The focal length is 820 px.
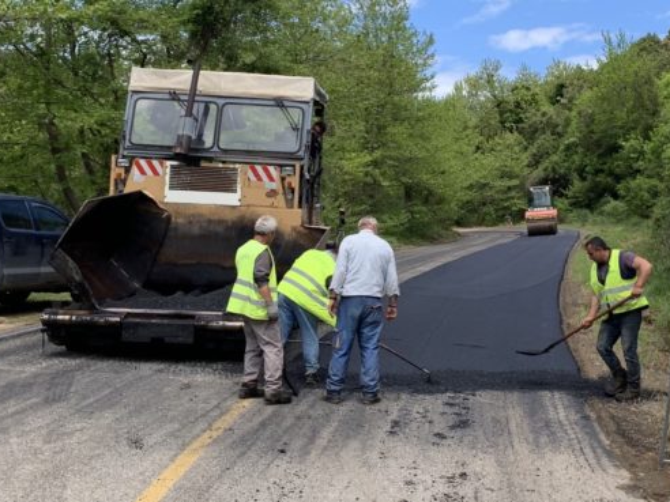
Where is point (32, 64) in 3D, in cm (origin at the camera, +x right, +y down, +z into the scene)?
(-711, -438, 1950)

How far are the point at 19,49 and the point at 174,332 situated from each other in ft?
46.5

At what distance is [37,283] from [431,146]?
98.3 ft

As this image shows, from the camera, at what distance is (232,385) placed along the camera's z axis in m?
7.29

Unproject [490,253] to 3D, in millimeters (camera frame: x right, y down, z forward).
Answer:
(5094, 89, 26763)

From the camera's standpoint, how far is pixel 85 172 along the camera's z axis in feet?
76.4

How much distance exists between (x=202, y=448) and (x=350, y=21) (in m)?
30.4

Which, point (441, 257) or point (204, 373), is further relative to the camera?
point (441, 257)

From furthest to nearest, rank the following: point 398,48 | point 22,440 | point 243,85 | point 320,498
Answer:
point 398,48 → point 243,85 → point 22,440 → point 320,498

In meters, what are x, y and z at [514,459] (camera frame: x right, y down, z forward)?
(1.15, 1.34, 5.26)

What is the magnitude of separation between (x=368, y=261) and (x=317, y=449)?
199cm

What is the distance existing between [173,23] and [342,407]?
15.4m

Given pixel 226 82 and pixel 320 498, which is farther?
pixel 226 82

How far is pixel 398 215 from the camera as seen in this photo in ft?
128

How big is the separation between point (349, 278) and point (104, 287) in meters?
3.09

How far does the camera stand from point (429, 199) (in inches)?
1783

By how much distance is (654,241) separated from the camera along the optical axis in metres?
18.8

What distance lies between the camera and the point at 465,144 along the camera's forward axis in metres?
53.0

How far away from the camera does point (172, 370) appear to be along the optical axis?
7.88m

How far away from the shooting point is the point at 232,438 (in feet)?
18.4

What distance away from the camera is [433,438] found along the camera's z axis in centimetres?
572

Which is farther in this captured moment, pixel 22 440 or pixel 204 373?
pixel 204 373

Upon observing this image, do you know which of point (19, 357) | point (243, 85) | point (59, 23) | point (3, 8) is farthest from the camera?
point (59, 23)
